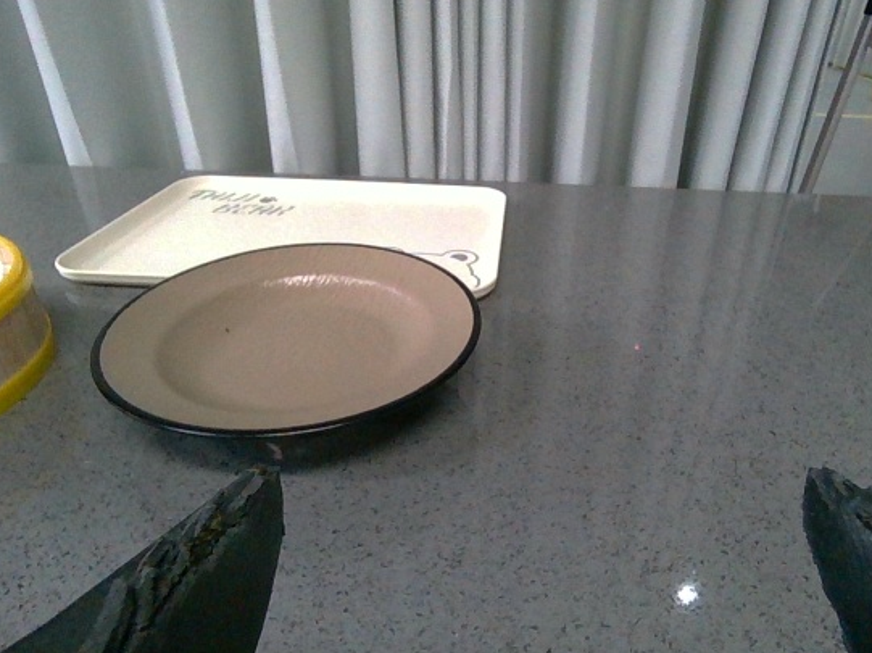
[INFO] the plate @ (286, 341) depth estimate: 419 millimeters
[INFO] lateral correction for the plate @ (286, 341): left
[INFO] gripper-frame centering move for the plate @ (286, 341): 134 millimeters left, 140 millimeters down
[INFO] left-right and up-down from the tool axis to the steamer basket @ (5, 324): 288 millimeters left, 110 millimeters down
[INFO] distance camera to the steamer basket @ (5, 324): 376 millimeters
